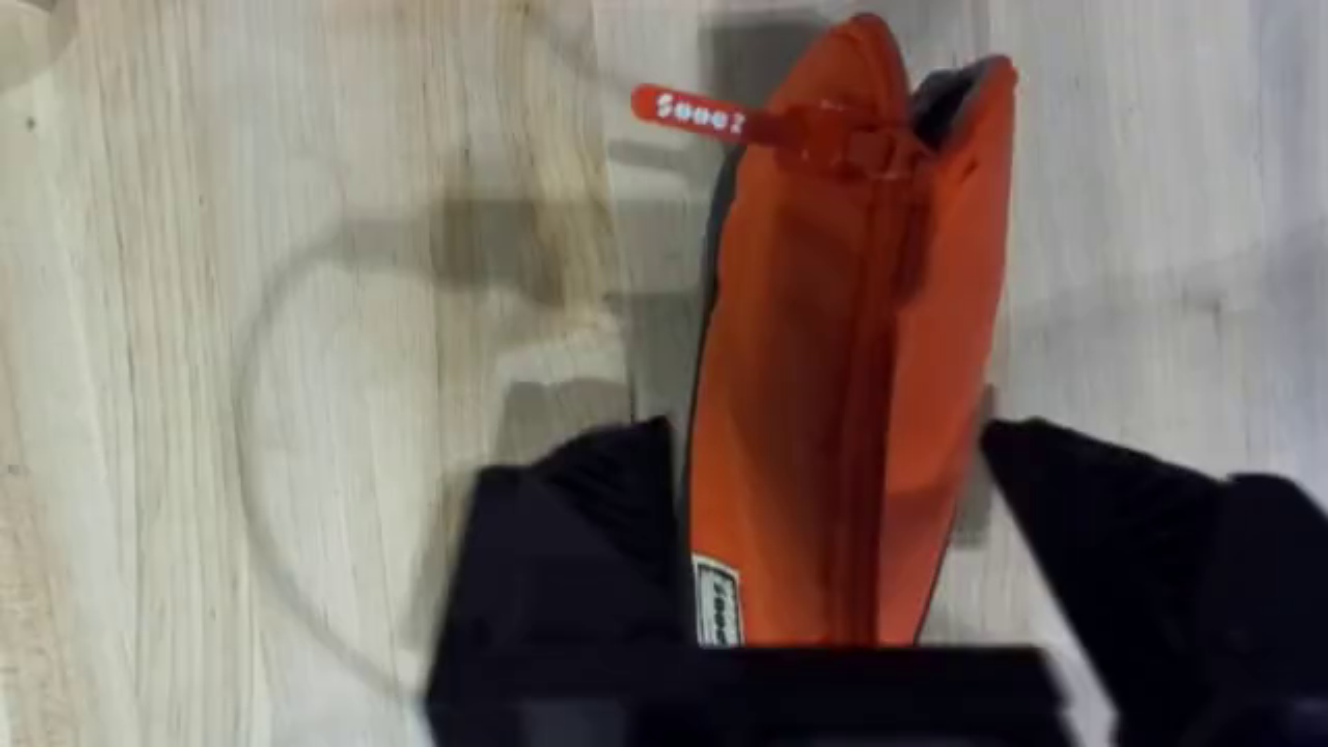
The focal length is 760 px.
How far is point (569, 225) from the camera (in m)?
0.262
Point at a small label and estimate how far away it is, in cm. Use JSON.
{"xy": [716, 577], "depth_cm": 21.4}
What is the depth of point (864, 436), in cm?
18.5
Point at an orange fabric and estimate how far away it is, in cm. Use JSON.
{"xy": [860, 258], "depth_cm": 18.4}
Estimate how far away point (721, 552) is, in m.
0.212
